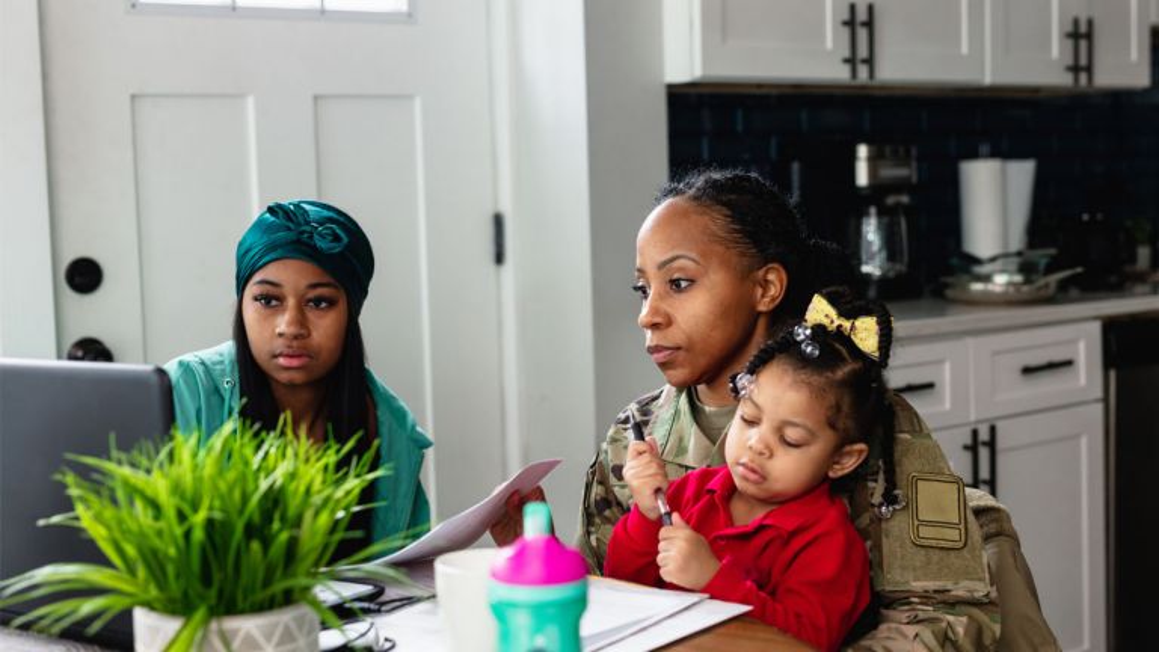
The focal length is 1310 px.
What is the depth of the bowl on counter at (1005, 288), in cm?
348.2
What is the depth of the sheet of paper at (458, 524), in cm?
151.3
